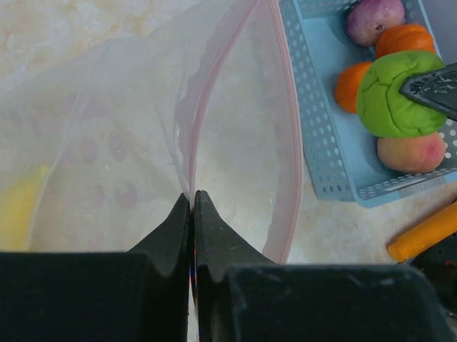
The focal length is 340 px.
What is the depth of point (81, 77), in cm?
40.9
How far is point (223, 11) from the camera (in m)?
0.463
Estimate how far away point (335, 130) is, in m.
0.400
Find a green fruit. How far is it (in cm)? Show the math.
Position in the image: (393, 117)
Edge pixels: (399, 52), (402, 137)
Apparent size = √((402 - 399)² + (137 - 52)²) = 85 px
Real size ≈ 6.4 cm
Distance from the camera = focal length · real size / apparent size = 340 · 6.4 / 85 = 25.6 cm
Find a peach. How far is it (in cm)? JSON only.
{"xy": [412, 155], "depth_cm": 45.2}
